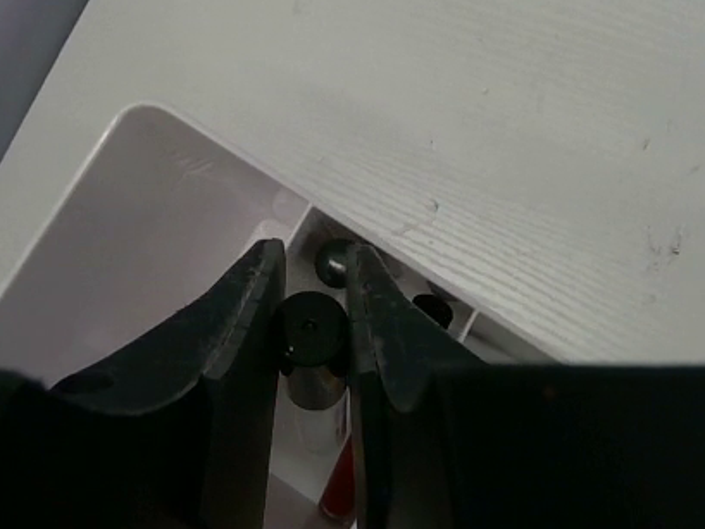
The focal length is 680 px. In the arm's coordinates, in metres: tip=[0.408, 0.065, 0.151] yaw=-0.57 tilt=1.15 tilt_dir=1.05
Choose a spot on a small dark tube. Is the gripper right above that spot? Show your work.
Small dark tube: pixel (309, 338)
Going straight down, the gripper lands at: (331, 273)
Gap right in the image ≈ 0.002 m
Gap up in the image ≈ -0.019 m
Image right, in the arm's axes = (cos(yaw), sin(yaw)) = (cos(-0.57), sin(-0.57)) = (0.842, -0.540)
Image up, in the arm's axes = (-sin(yaw), cos(yaw)) = (0.540, 0.842)
Move = gap right · image right + gap up · image up = 0.002 · (0.842, -0.540) + (-0.019) · (0.540, 0.842) = (-0.009, -0.017) m
Goal = tip + move = (0.408, 0.065) + (-0.009, -0.017) = (0.399, 0.048) m
Distance to move = √((-0.009)² + (-0.017)²) = 0.019 m
Lined up (within 0.02 m)? 0.019 < 0.02, so yes
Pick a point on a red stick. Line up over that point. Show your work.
Red stick: pixel (336, 481)
Going straight down, the gripper lands at: (331, 273)
Gap right in the image ≈ -0.008 m
Gap up in the image ≈ -0.062 m
Image right, in the arm's axes = (cos(yaw), sin(yaw)) = (cos(-0.57), sin(-0.57)) = (0.842, -0.540)
Image up, in the arm's axes = (-sin(yaw), cos(yaw)) = (0.540, 0.842)
Move = gap right · image right + gap up · image up = -0.008 · (0.842, -0.540) + (-0.062) · (0.540, 0.842) = (-0.040, -0.048) m
Goal = tip + move = (0.408, 0.065) + (-0.040, -0.048) = (0.368, 0.017) m
Distance to move = √((-0.040)² + (-0.048)²) = 0.062 m
Already lined up (within 0.02 m)? 0.062 ≥ 0.02, so no
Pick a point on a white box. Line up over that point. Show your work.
White box: pixel (161, 214)
Going straight down, the gripper lands at: (331, 273)
Gap right in the image ≈ -0.053 m
Gap up in the image ≈ 0.020 m
Image right, in the arm's axes = (cos(yaw), sin(yaw)) = (cos(-0.57), sin(-0.57)) = (0.842, -0.540)
Image up, in the arm's axes = (-sin(yaw), cos(yaw)) = (0.540, 0.842)
Move = gap right · image right + gap up · image up = -0.053 · (0.842, -0.540) + 0.020 · (0.540, 0.842) = (-0.034, 0.045) m
Goal = tip + move = (0.408, 0.065) + (-0.034, 0.045) = (0.374, 0.110) m
Distance to move = √((-0.034)² + 0.045²) = 0.056 m
Already lined up (within 0.02 m)? 0.056 ≥ 0.02, so no
